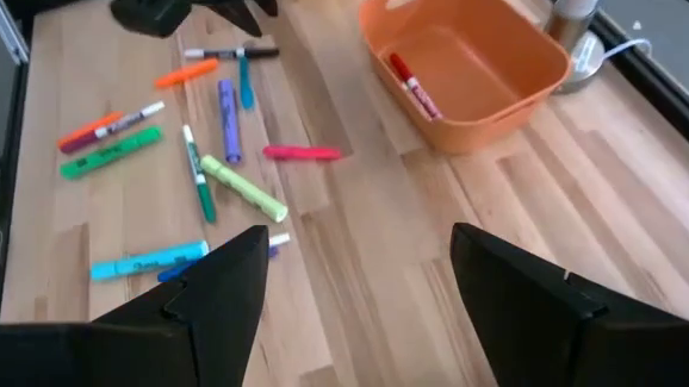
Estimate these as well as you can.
Query: As the camera sees it, are both 'the gripper isn't left of the red marker at (279,153)' and 'the red marker at (279,153) isn't right of the gripper' true? Answer in JSON.
Result: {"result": "yes"}
Query: Would the orange bin at (489,66) mostly fit inside a crop of the image's right half? Answer in JSON.
Result: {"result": "yes"}
